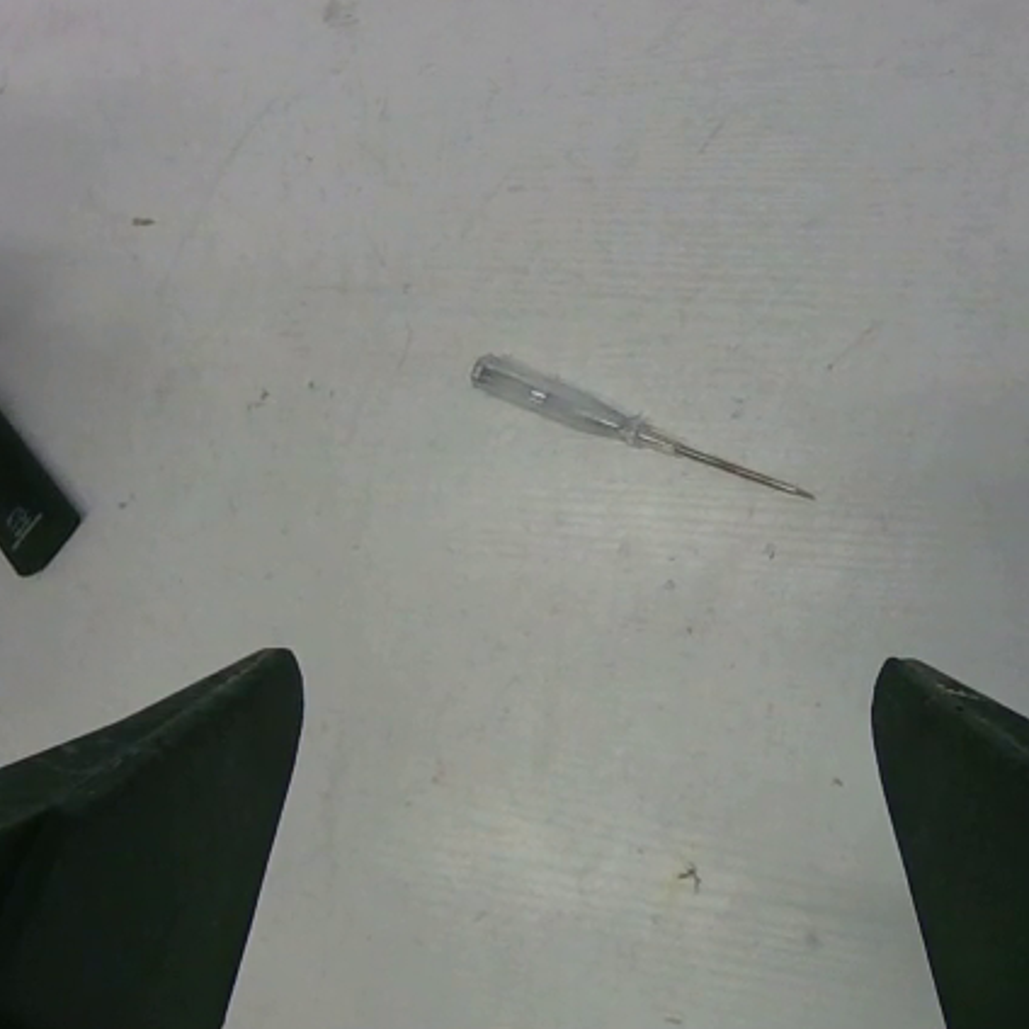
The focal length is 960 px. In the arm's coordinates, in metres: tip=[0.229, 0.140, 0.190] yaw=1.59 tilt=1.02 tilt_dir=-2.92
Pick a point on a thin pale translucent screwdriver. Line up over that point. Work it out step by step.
Thin pale translucent screwdriver: at (632, 430)
Where the gripper would land: (766, 677)
Offset right in the image ≈ -0.047 m
Offset up in the image ≈ 0.091 m
Image right, in the arm's axes = (cos(yaw), sin(yaw)) = (cos(1.59), sin(1.59)) = (-0.019, 1.000)
Image up, in the arm's axes = (-sin(yaw), cos(yaw)) = (-1.000, -0.019)
Move = offset right × image right + offset up × image up = -0.047 × (-0.019, 1.000) + 0.091 × (-1.000, -0.019) = (-0.090, -0.049) m
New position = tip + move = (0.229, 0.140) + (-0.090, -0.049) = (0.139, 0.091) m
Distance to move = √((-0.090)² + (-0.049)²) = 0.102 m
Lined up already (within 0.02 m)? 0.102 ≥ 0.02, so no
